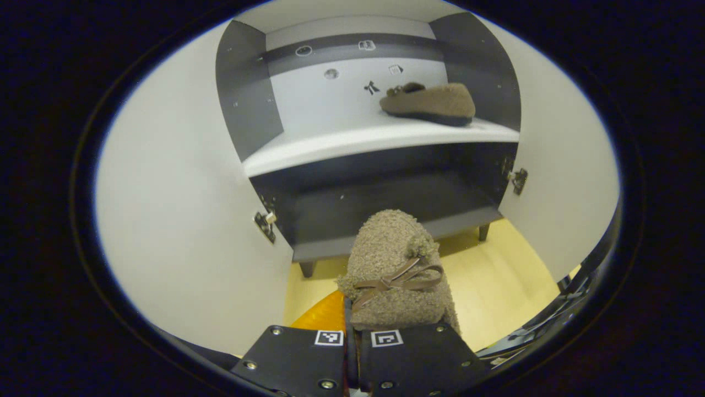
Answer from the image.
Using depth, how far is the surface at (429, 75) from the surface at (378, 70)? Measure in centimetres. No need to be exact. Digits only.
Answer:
14
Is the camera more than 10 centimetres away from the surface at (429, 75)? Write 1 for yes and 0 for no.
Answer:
1
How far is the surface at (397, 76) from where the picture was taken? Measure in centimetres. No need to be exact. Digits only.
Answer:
31
